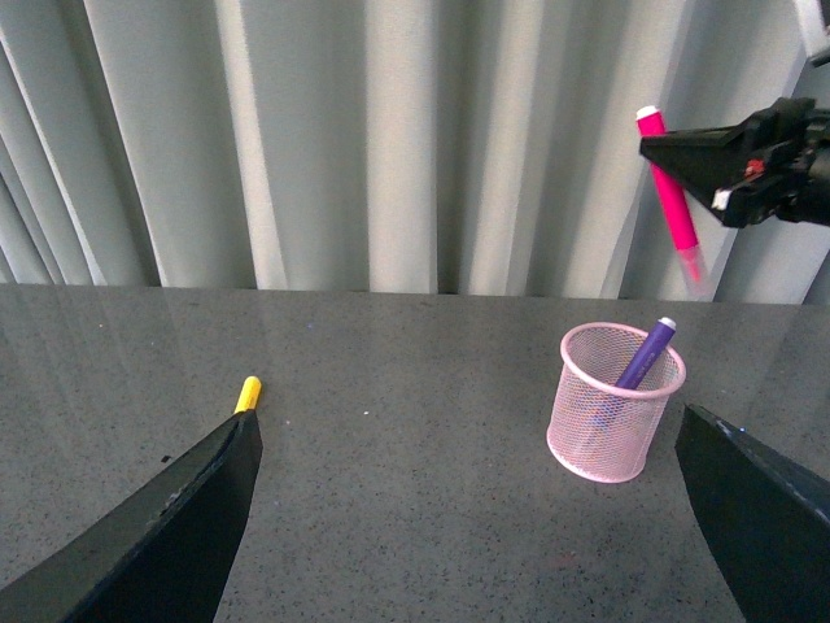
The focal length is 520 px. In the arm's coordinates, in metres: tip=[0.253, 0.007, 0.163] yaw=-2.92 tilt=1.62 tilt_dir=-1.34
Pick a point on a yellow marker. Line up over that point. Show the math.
Yellow marker: pixel (249, 395)
Going straight down, the gripper lands: below the image
Offset right in the image: about -0.153 m
Offset up in the image: about 0.304 m
Image right, in the arm's axes = (cos(yaw), sin(yaw)) = (cos(-2.92), sin(-2.92)) = (-0.976, -0.220)
Image up, in the arm's axes = (-sin(yaw), cos(yaw)) = (0.220, -0.976)
Move = offset right * image right + offset up * image up = -0.153 * (-0.976, -0.220) + 0.304 * (0.220, -0.976) = (0.216, -0.263) m
Target = tip + move = (0.253, 0.007) + (0.216, -0.263) = (0.469, -0.256) m
Distance to move = sqrt(0.216^2 + (-0.263)^2) = 0.340 m
Lined up to begin with (within 0.02 m)? 0.340 >= 0.02, so no
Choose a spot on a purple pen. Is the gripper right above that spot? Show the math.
Purple pen: pixel (658, 338)
Going straight down, the gripper lands: below the image
Offset right in the image: about 0.175 m
Offset up in the image: about 0.255 m
Image right, in the arm's axes = (cos(yaw), sin(yaw)) = (cos(-2.92), sin(-2.92)) = (-0.976, -0.220)
Image up, in the arm's axes = (-sin(yaw), cos(yaw)) = (0.220, -0.976)
Move = offset right * image right + offset up * image up = 0.175 * (-0.976, -0.220) + 0.255 * (0.220, -0.976) = (-0.115, -0.287) m
Target = tip + move = (0.253, 0.007) + (-0.115, -0.287) = (0.138, -0.280) m
Distance to move = sqrt((-0.115)^2 + (-0.287)^2) = 0.309 m
Lined up (within 0.02 m)? 0.309 >= 0.02, so no
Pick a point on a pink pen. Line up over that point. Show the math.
Pink pen: pixel (650, 120)
Going straight down, the gripper lands: below the image
Offset right in the image: about 0.133 m
Offset up in the image: about 0.253 m
Image right, in the arm's axes = (cos(yaw), sin(yaw)) = (cos(-2.92), sin(-2.92)) = (-0.976, -0.220)
Image up, in the arm's axes = (-sin(yaw), cos(yaw)) = (0.220, -0.976)
Move = offset right * image right + offset up * image up = 0.133 * (-0.976, -0.220) + 0.253 * (0.220, -0.976) = (-0.074, -0.276) m
Target = tip + move = (0.253, 0.007) + (-0.074, -0.276) = (0.179, -0.269) m
Distance to move = sqrt((-0.074)^2 + (-0.276)^2) = 0.286 m
Lined up to begin with (within 0.02 m)? 0.286 >= 0.02, so no
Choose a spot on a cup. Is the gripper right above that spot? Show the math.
Cup: pixel (603, 425)
Going straight down, the gripper lands: below the image
Offset right in the image: about 0.132 m
Offset up in the image: about 0.218 m
Image right, in the arm's axes = (cos(yaw), sin(yaw)) = (cos(-2.92), sin(-2.92)) = (-0.976, -0.220)
Image up, in the arm's axes = (-sin(yaw), cos(yaw)) = (0.220, -0.976)
Move = offset right * image right + offset up * image up = 0.132 * (-0.976, -0.220) + 0.218 * (0.220, -0.976) = (-0.081, -0.242) m
Target = tip + move = (0.253, 0.007) + (-0.081, -0.242) = (0.172, -0.235) m
Distance to move = sqrt((-0.081)^2 + (-0.242)^2) = 0.255 m
Lined up (within 0.02 m)? 0.255 >= 0.02, so no
